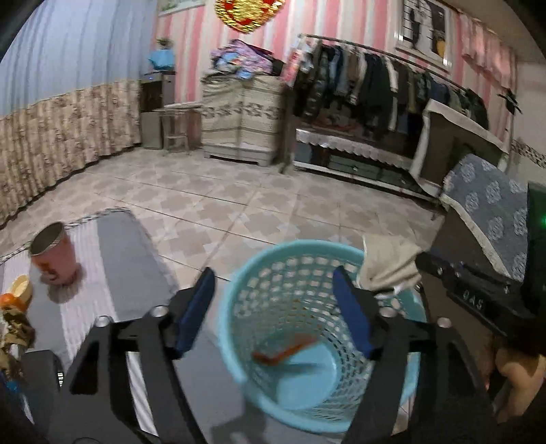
<question>0.5 m: is the orange wrapper seen at column 284, row 352 farther than that from the camera? Yes or no?</question>
<answer>No</answer>
<question>What depth does the camera see the blue lattice basket seen at column 238, row 307 at?</question>
<answer>0.21 m</answer>
<question>If I'm looking through this camera, how far away is the spot at pixel column 361, row 108?</question>
<answer>1.48 m</answer>
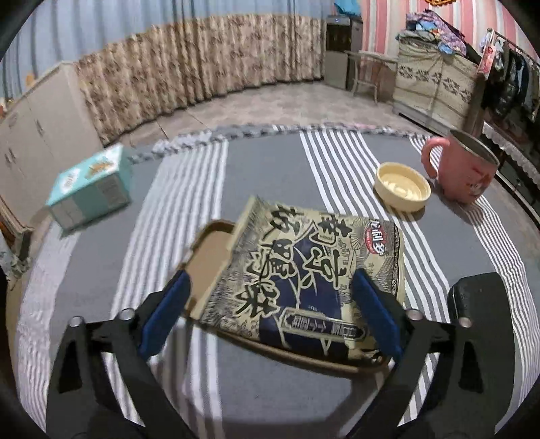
<question>0.4 m: is the cream dish seen at column 402, row 190 farther than that from the camera? Yes or no?</question>
<answer>No</answer>
<question>What depth does the camera see the spot at pixel column 132, row 82 at?</question>
<answer>1.29 m</answer>
<question>If I'm looking through this camera, how far away is the spot at pixel column 326, row 74?</question>
<answer>2.20 m</answer>
